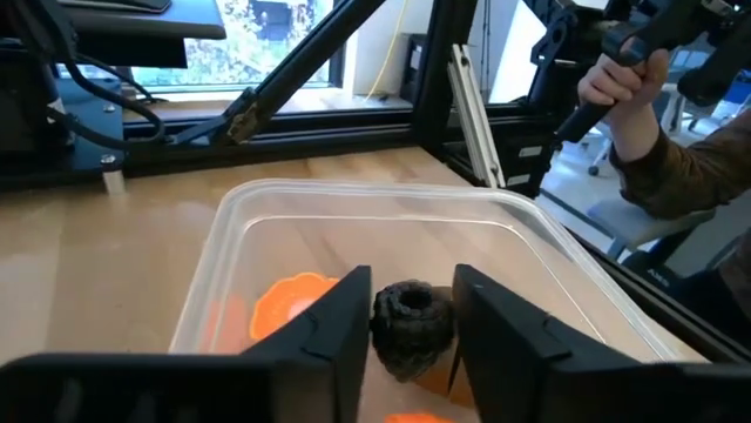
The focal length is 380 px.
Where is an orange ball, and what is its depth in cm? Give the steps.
Location: (293, 302)
Edges: (250, 326), (318, 274)
Span in pixels = √((318 − 250)² + (326 − 274)²) = 86 px
Physical span ≈ 4.3 cm
Distance = focal length × physical span / span in pixels = 380 × 4.3 / 86 = 19.0 cm
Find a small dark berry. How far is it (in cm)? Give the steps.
Location: (410, 327)
Edges: (412, 280), (412, 380)
Span in pixels = 380 − 280 = 100 px
Physical span ≈ 2.6 cm
Distance = focal length × physical span / span in pixels = 380 × 2.6 / 100 = 9.9 cm
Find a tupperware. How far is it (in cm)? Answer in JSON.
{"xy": [235, 235], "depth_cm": 16.2}
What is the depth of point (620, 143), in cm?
50.9
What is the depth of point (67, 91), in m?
0.34
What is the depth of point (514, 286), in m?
0.26
